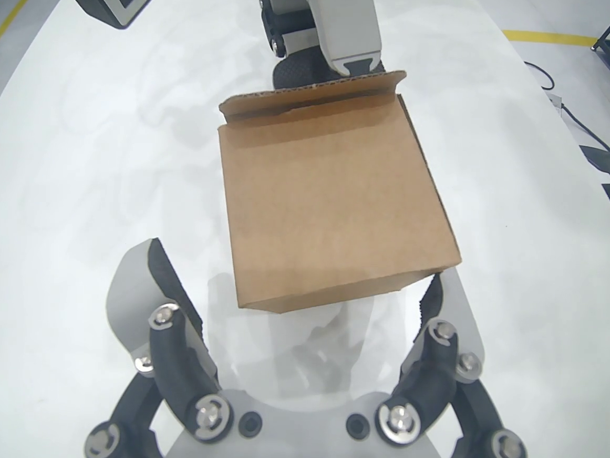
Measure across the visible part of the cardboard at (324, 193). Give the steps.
Physical span ≈ 8.2 cm
Opposite edges: (227, 209), (431, 177)
Apparent span = sqrt((431 - 227)^2 + (209 - 177)^2) = 206 px
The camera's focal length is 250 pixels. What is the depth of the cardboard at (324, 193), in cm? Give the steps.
Depth = focal length * physical span / apparent span = 250 * 8.2 / 206 = 10.0 cm
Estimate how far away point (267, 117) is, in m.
0.106
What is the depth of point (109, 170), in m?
0.201
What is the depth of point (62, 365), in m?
0.147
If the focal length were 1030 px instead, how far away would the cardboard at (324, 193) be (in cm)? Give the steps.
Depth = focal length * physical span / apparent span = 1030 * 8.2 / 206 = 41.0 cm
